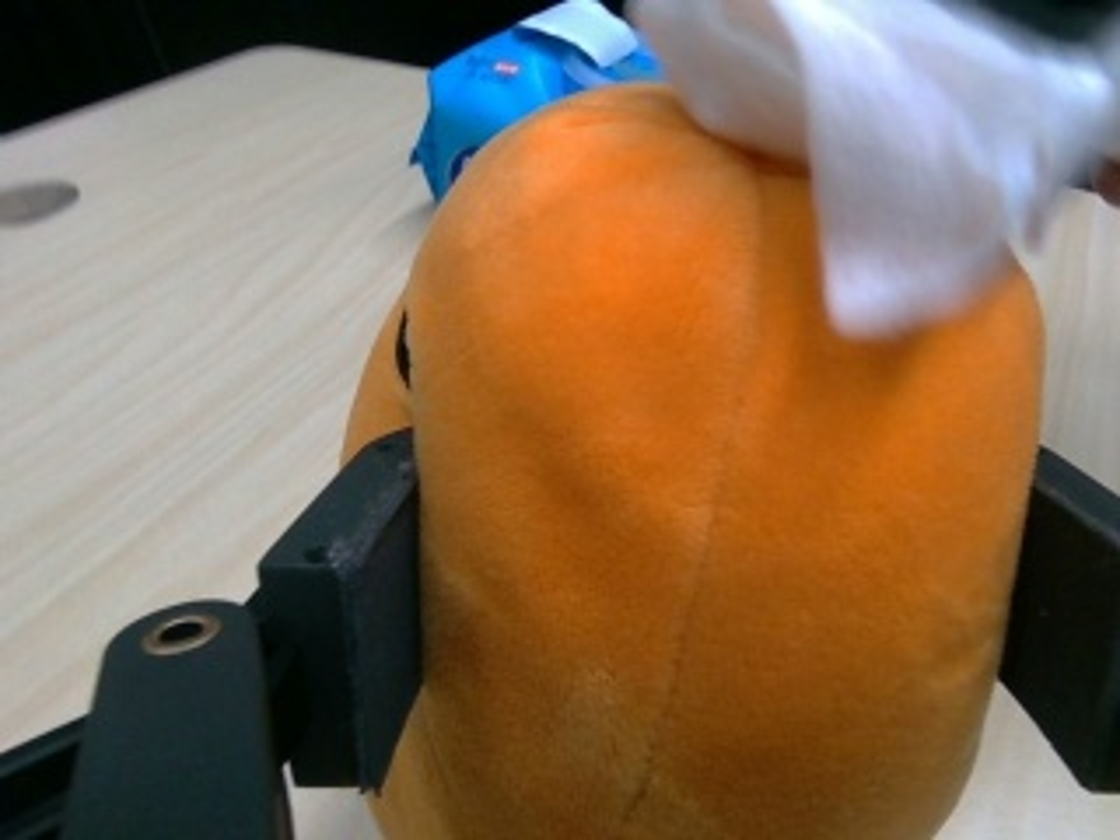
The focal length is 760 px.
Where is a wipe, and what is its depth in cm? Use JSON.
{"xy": [946, 113], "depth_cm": 6.2}
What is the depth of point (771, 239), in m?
0.07
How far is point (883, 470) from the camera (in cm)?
6.8
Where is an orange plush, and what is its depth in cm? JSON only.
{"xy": [726, 481], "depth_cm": 6.7}
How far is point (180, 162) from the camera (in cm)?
39.9
